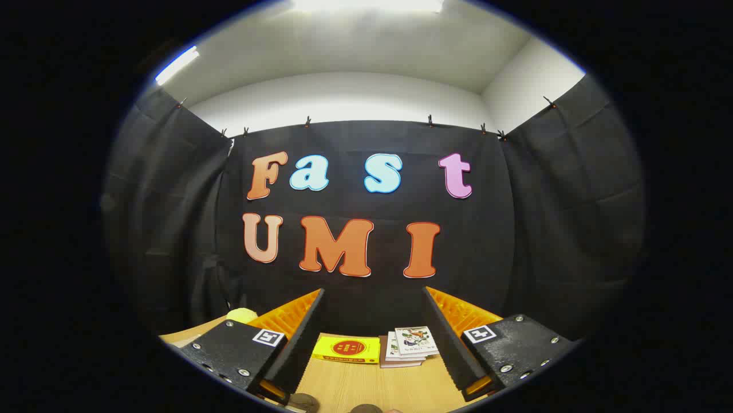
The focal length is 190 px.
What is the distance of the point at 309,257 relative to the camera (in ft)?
2.907

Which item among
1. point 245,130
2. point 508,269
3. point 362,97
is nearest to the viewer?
point 508,269

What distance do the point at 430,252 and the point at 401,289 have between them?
246 mm

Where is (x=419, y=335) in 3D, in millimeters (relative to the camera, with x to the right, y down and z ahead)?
(194, 578, 611)

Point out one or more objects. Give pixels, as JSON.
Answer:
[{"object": "wooden table", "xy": [366, 384]}]

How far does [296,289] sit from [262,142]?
115.5cm

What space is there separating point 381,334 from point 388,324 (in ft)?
0.249

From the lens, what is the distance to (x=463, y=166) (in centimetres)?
94.0

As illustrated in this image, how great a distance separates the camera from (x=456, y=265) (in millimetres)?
818

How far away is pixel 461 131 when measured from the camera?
3.313 feet

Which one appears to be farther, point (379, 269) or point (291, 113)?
point (291, 113)

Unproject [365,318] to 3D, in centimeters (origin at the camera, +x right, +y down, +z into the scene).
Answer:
(-3.5, 58.1, 78.8)

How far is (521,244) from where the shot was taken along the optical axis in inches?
30.61

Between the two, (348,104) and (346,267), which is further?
(348,104)

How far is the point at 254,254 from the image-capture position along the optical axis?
928 millimetres

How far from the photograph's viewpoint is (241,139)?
45.04 inches

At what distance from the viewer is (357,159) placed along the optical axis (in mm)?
993

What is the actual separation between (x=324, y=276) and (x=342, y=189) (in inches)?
20.43
